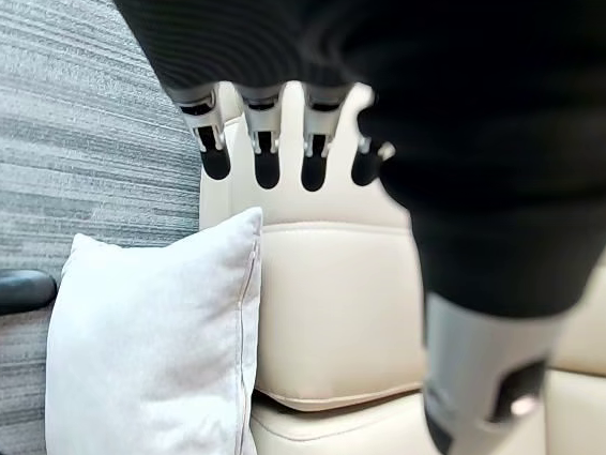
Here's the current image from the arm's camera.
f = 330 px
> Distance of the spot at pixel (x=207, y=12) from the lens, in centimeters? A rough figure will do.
Around 7 centimeters
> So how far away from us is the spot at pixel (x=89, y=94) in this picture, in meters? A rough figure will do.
Around 0.59 meters
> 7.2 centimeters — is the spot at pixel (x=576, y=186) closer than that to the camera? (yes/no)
Yes
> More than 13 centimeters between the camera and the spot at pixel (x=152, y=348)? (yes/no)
Yes
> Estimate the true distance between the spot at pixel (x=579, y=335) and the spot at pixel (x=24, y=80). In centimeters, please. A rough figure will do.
Around 103 centimeters
